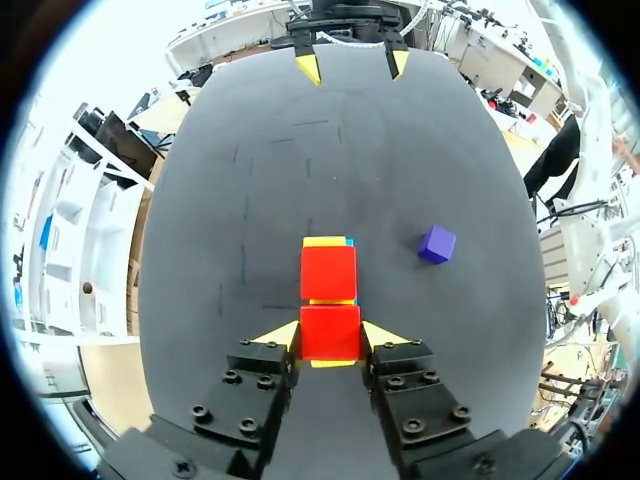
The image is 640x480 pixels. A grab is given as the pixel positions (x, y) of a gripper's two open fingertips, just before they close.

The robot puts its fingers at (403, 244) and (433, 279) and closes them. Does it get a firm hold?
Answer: No

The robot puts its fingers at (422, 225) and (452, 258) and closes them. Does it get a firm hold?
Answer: Yes

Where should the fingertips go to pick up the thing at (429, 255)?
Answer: [[424, 272], [435, 222]]

